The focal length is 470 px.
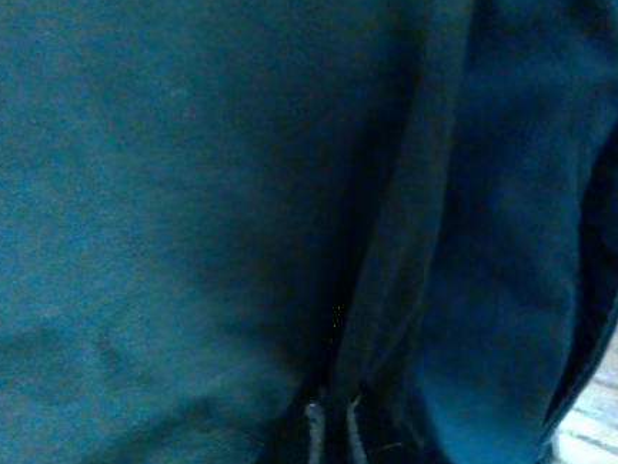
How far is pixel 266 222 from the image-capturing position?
144mm

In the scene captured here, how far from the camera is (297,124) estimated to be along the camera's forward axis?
0.451ft

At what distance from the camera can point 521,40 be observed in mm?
116

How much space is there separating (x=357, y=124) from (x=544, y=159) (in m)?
0.052

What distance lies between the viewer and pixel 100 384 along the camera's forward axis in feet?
0.506

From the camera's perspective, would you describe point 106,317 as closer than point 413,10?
No

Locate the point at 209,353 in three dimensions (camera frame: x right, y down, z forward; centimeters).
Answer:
(-3.2, 3.9, 15.1)

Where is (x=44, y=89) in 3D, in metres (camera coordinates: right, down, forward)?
(-0.077, -0.042, 0.140)

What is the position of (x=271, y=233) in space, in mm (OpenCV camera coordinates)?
(-11, 0, 145)

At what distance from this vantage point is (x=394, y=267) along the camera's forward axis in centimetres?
13.0

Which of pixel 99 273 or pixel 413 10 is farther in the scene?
pixel 99 273

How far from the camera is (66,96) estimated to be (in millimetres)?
141

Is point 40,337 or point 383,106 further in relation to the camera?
point 40,337

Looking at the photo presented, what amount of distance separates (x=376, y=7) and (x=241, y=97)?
0.147ft

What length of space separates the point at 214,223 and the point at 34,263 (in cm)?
5.9

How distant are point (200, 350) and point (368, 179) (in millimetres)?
77

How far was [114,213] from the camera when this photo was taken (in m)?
0.147

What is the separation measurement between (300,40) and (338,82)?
15mm

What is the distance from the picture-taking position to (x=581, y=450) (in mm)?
133

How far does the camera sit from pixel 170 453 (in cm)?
15.9

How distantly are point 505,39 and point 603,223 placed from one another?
5.6cm
